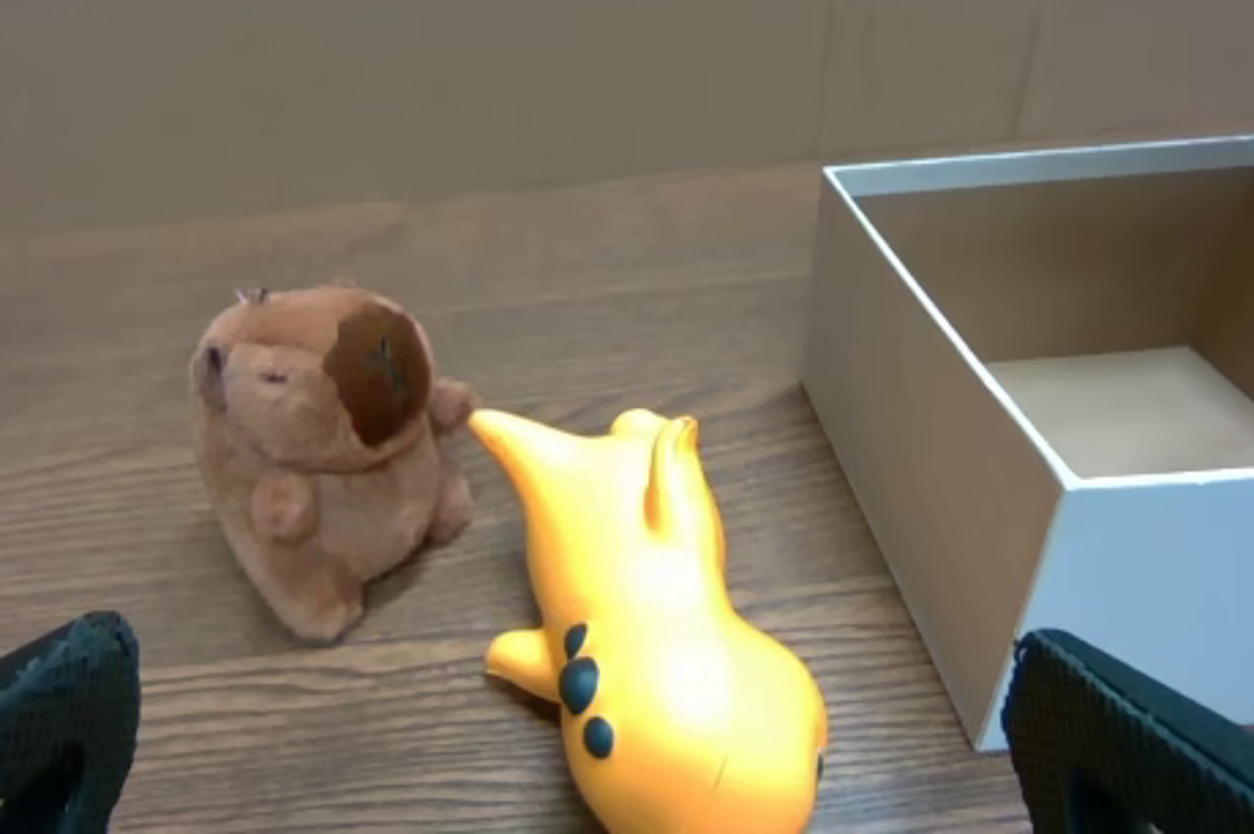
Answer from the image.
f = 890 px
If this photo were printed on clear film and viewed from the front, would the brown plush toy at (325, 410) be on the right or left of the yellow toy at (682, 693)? Left
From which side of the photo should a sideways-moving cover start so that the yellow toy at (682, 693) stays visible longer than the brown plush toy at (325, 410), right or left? Left
